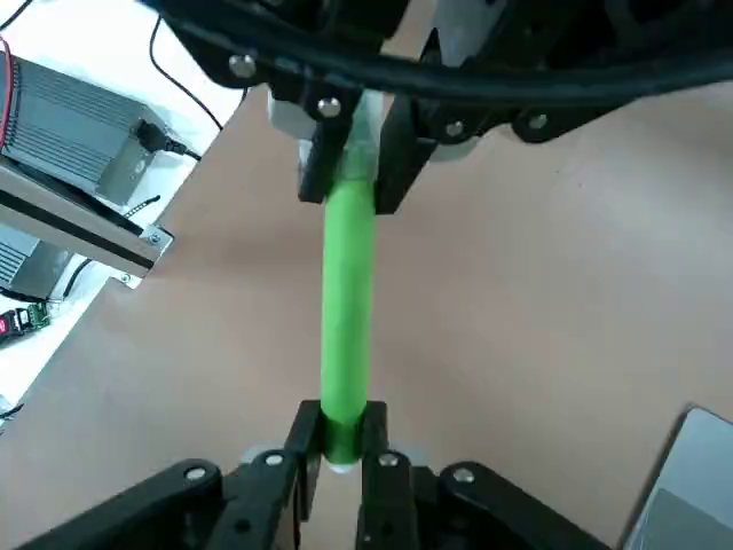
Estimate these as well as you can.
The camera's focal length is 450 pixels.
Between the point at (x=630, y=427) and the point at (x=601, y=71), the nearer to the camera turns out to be the point at (x=601, y=71).
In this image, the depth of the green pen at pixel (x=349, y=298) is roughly 12.2 centimeters.
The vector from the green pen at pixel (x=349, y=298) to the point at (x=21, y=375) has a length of 58.5 centimeters.
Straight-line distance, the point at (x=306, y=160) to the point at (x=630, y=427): 45.1 centimeters.
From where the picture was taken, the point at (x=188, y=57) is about 59.7 centimeters away.
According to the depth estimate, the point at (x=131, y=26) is 62.0 centimeters from the camera.
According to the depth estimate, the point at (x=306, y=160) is 11.4 centimeters from the camera.
